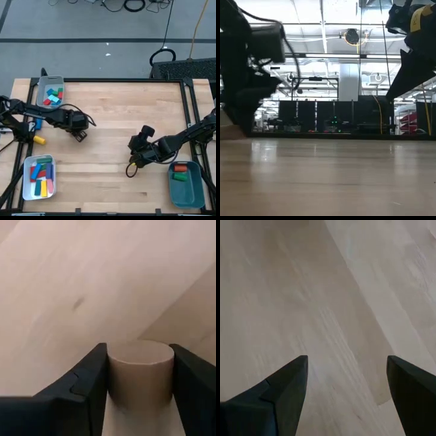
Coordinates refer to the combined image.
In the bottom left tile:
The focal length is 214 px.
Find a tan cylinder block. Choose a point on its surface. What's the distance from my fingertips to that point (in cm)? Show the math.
Where the fingertips would meet: pixel (137, 357), depth ~ 11.0 cm
Tan cylinder block: pixel (140, 372), depth ~ 8.3 cm
Forward = object depth - fingertip depth = 8.3 - 11.0 = -2.7 cm
Right of the fingertips ~ -0.1 cm
Down from the fingertips ~ 0.1 cm
Distance = sqrt(forward**2 + right**2 + down**2) = sqrt((-2.7)**2 + (-0.1)**2 + 0.1**2) = 2.7 cm
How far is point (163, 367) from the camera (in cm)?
8.5
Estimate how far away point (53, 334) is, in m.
0.125
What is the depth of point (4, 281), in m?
0.124
